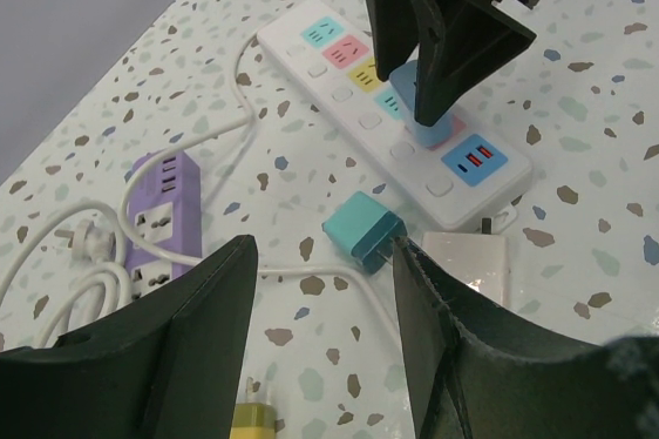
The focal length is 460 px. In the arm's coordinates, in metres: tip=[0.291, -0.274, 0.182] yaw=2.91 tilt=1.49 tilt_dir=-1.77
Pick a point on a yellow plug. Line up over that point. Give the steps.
Yellow plug: pixel (253, 424)
Spot straight below the gripper: (411, 370)
Offset right in the image ~ -0.087 m
Offset up in the image ~ -0.030 m
Image right, in the arm's axes = (cos(yaw), sin(yaw)) = (cos(2.91), sin(2.91)) = (-0.973, 0.230)
Image up, in the arm's axes = (-sin(yaw), cos(yaw)) = (-0.230, -0.973)
Move = offset right * image right + offset up * image up = -0.087 * (-0.973, 0.230) + (-0.030) * (-0.230, -0.973) = (0.092, 0.009) m
Target = tip + move = (0.291, -0.274) + (0.092, 0.009) = (0.383, -0.265) m
Distance to move = sqrt(0.092**2 + 0.009**2) = 0.092 m
Lined up already (within 0.02 m)? 0.092 >= 0.02, so no
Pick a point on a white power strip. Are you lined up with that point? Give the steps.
White power strip: pixel (464, 179)
Spot straight below the gripper: (411, 370)
Offset right in the image ~ 0.051 m
Offset up in the image ~ 0.113 m
Image right, in the arm's axes = (cos(yaw), sin(yaw)) = (cos(2.91), sin(2.91)) = (-0.973, 0.230)
Image up, in the arm's axes = (-sin(yaw), cos(yaw)) = (-0.230, -0.973)
Move = offset right * image right + offset up * image up = 0.051 * (-0.973, 0.230) + 0.113 * (-0.230, -0.973) = (-0.076, -0.098) m
Target = tip + move = (0.291, -0.274) + (-0.076, -0.098) = (0.215, -0.372) m
Distance to move = sqrt((-0.076)**2 + (-0.098)**2) = 0.124 m
Lined up (within 0.02 m)? 0.124 >= 0.02, so no
